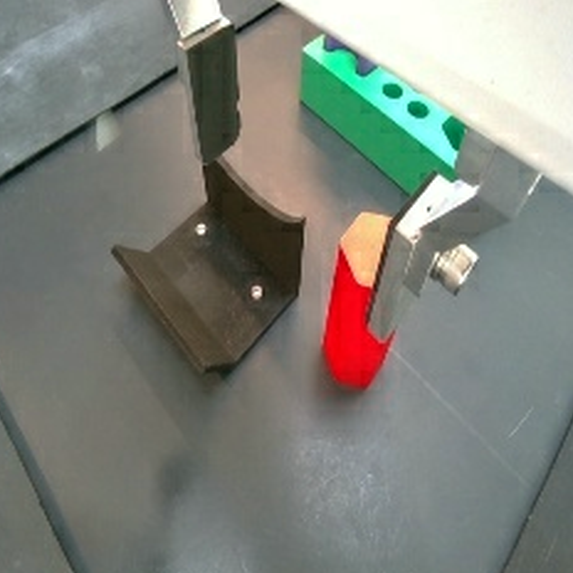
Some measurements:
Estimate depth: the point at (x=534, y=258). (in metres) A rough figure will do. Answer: 0.37 metres
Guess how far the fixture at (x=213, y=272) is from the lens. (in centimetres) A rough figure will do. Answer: 34 centimetres
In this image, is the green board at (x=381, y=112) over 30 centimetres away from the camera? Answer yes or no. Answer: yes
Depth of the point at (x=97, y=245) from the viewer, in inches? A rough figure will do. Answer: 14 inches
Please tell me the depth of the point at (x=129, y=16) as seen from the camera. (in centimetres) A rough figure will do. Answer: 46 centimetres
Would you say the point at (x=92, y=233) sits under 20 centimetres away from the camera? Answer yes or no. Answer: no
